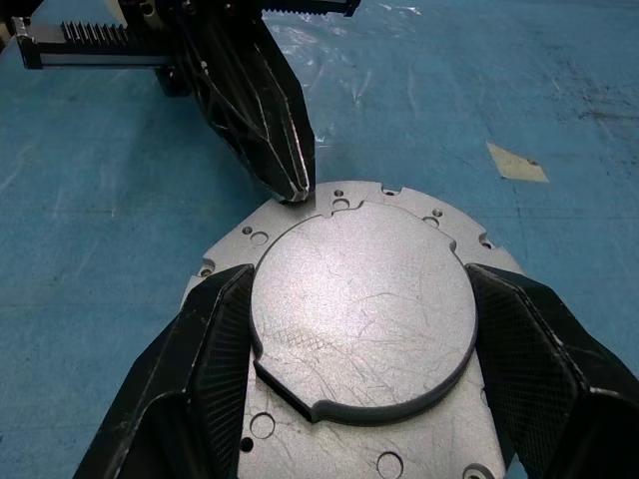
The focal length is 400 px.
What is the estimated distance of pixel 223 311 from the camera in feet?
0.25

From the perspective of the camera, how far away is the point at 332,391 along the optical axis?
78mm

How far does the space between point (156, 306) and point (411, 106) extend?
0.612ft

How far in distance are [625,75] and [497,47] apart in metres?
0.09

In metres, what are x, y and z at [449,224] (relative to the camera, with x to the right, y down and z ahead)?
(0.040, -0.004, 0.115)

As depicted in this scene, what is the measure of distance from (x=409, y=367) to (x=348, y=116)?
0.17 meters

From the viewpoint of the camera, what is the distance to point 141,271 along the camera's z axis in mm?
149

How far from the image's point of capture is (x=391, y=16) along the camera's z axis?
0.31 meters

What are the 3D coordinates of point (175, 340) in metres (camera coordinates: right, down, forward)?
(-0.024, 0.018, 0.068)

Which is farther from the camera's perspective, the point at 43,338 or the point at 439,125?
the point at 439,125

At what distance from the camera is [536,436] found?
6.8cm

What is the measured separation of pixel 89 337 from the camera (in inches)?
5.20

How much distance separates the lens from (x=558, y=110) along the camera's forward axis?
246 mm

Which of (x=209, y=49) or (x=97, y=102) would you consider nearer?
(x=209, y=49)

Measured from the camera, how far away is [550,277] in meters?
0.16

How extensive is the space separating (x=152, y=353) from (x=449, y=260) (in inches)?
2.81

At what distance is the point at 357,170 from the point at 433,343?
0.13 meters

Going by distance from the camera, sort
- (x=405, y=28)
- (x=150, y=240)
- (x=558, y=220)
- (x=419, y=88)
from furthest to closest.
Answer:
(x=405, y=28)
(x=419, y=88)
(x=558, y=220)
(x=150, y=240)

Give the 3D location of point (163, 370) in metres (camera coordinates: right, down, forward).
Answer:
(-0.024, 0.021, 0.062)

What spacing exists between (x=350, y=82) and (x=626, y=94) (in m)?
0.19

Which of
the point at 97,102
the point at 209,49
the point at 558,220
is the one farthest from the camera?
the point at 97,102

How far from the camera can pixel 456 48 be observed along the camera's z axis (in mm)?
294
